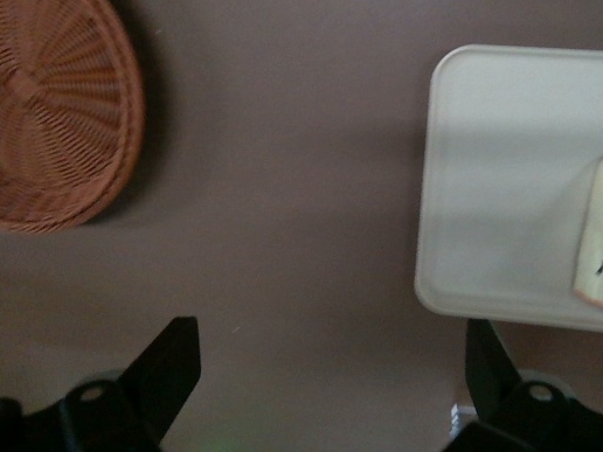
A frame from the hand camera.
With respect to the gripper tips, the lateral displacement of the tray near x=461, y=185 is 10.1cm right.
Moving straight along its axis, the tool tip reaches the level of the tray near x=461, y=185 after 27.3cm.
